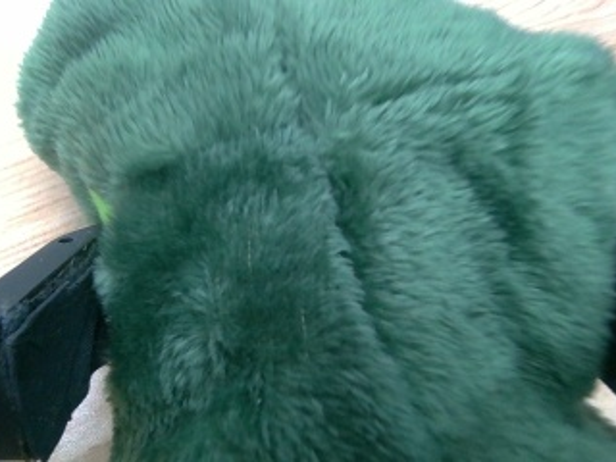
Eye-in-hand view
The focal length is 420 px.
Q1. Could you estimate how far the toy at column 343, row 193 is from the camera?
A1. approx. 6.2 cm

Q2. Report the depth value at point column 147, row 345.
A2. approx. 5.6 cm

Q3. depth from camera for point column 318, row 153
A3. approx. 6.4 cm

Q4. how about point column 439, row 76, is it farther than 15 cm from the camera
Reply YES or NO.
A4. NO

